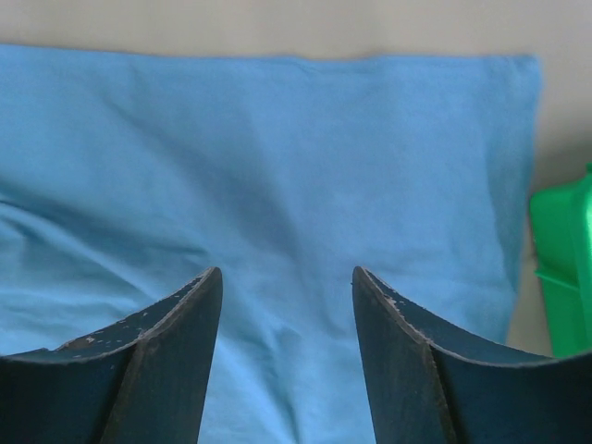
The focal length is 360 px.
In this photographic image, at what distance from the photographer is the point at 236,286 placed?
0.749 ft

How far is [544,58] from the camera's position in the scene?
0.223 metres

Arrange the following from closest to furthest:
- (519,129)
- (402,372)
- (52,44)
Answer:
1. (402,372)
2. (52,44)
3. (519,129)

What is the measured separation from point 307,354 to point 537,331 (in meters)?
0.163

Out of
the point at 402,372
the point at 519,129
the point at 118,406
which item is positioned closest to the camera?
the point at 118,406

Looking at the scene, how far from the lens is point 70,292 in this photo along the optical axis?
8.63 inches

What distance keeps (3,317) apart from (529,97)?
0.353 meters

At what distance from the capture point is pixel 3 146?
0.202 metres

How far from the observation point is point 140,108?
0.678 feet

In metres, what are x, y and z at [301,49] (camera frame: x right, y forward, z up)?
(0.003, 0.210, 0.102)

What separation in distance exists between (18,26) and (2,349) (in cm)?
18.8

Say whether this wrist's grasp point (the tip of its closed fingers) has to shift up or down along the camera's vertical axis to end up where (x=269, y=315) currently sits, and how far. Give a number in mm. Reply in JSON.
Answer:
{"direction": "down", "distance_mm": 38}

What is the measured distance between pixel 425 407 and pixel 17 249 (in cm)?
23.8

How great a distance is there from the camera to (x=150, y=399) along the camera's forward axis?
2.91 inches

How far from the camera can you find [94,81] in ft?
0.663

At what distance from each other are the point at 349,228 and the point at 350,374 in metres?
0.100

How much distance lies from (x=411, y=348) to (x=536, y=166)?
0.213 metres

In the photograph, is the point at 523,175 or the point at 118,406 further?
the point at 523,175

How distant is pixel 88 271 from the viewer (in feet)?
0.716

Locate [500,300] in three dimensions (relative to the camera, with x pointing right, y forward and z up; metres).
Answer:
(0.140, 0.246, -0.051)

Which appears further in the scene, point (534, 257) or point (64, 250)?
point (534, 257)

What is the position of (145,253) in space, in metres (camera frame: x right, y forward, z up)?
(-0.091, 0.220, -0.018)

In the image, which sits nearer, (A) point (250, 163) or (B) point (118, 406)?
(B) point (118, 406)

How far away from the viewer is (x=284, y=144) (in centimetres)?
21.7

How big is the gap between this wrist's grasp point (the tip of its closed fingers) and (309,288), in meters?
0.087

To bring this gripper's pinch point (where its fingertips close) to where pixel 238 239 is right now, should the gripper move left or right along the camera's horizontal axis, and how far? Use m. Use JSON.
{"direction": "left", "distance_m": 0.032}

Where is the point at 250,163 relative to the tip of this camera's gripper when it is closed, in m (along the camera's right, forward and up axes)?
(-0.024, 0.068, 0.057)
